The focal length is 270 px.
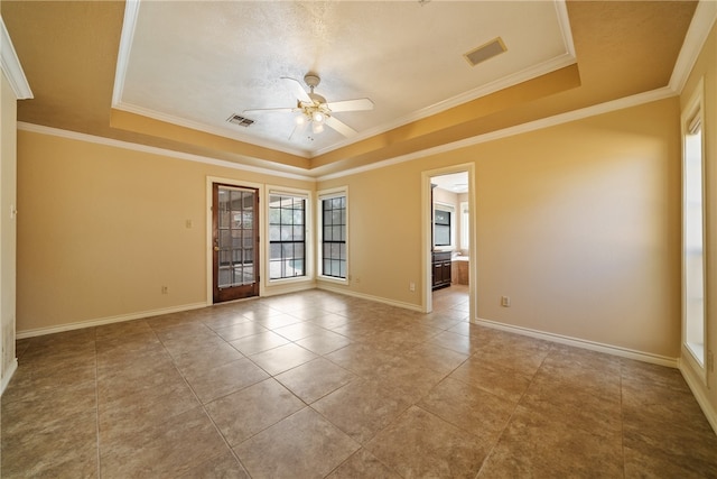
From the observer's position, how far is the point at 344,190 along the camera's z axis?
5.75m

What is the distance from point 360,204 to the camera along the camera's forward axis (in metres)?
5.45

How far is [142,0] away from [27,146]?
2921 millimetres

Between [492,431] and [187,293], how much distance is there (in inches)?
183

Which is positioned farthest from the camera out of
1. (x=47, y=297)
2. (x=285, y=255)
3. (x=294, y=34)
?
(x=285, y=255)

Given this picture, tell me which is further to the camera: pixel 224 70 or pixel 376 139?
pixel 376 139

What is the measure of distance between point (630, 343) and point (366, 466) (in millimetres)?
2948

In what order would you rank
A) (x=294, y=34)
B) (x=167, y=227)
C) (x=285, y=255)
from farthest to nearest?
(x=285, y=255), (x=167, y=227), (x=294, y=34)

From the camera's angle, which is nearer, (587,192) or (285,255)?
(587,192)

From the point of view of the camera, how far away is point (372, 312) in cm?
443

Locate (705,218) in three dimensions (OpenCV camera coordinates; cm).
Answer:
(249, -15, 197)

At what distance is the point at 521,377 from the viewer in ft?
7.83

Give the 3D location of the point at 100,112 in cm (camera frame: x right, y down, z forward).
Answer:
(-289, -142, 306)

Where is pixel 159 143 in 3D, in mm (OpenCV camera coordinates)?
(-2876, -1393, 3957)

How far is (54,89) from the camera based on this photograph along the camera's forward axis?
8.46ft

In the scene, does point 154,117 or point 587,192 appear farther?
point 154,117

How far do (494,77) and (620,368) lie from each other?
9.99ft

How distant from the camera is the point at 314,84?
9.27 feet

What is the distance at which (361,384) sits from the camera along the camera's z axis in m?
2.29

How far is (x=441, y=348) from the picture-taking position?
3.02 metres

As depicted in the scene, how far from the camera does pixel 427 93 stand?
124 inches

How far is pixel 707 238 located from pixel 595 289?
3.59ft

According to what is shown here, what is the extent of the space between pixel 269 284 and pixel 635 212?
5.54 metres
